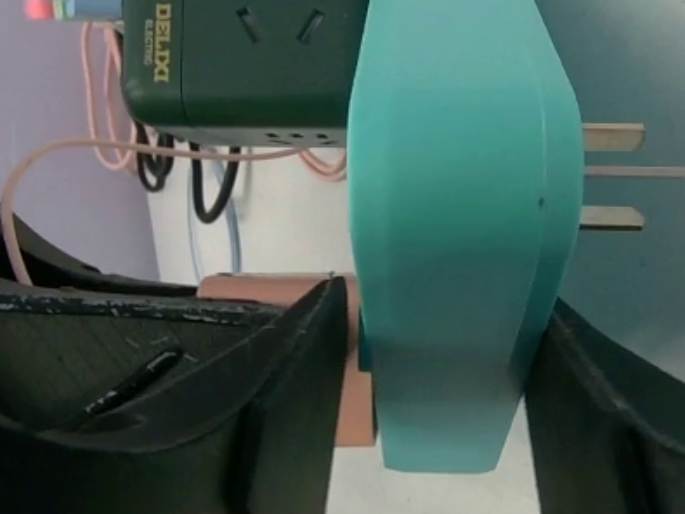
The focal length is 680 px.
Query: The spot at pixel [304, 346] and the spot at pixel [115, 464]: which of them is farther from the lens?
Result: spot at pixel [304, 346]
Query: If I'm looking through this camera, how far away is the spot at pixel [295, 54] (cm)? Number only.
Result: 15.3
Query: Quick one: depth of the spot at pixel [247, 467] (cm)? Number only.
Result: 8.2
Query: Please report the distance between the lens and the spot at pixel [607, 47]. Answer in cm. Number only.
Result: 15.5
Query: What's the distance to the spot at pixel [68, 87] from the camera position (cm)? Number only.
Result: 76.2
